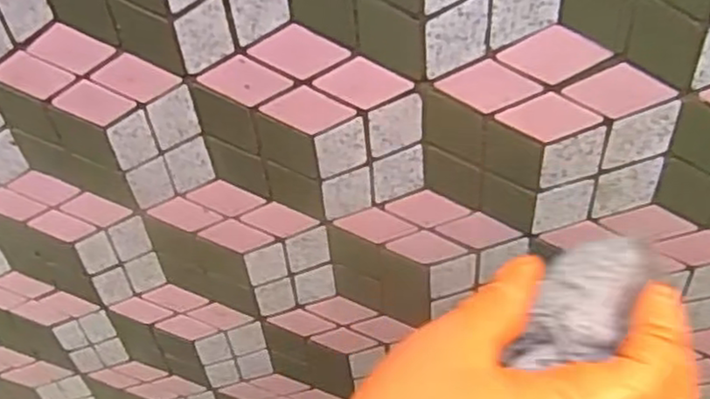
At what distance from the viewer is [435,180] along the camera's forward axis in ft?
1.06

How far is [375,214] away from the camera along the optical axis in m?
0.35

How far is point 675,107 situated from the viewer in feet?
0.90

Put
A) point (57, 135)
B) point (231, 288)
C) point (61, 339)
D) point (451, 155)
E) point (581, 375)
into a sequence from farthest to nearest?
point (61, 339)
point (231, 288)
point (57, 135)
point (451, 155)
point (581, 375)

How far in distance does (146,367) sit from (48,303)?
0.271 ft

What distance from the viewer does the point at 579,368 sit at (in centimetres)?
25.1

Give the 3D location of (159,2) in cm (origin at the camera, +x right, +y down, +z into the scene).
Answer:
(-7.8, -7.9, 28.0)

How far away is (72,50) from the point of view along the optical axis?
304mm

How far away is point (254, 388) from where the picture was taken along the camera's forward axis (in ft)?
1.58

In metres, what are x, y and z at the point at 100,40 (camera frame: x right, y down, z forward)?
(-0.109, -0.068, 0.298)

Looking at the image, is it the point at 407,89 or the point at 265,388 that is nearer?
the point at 407,89

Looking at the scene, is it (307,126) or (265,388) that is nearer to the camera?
(307,126)

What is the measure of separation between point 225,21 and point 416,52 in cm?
7.8

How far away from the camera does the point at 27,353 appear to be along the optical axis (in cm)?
49.9

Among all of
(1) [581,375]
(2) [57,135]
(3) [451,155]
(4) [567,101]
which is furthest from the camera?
(2) [57,135]

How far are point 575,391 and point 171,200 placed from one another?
22.0cm

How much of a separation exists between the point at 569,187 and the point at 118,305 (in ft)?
0.93

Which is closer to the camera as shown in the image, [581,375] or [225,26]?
[581,375]

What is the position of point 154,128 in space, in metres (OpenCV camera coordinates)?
(-0.094, -0.034, 0.328)

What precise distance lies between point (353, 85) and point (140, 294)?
21.5 centimetres

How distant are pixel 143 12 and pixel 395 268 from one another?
7.06 inches

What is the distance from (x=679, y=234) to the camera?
321mm

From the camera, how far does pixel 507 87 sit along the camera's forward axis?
0.920 ft
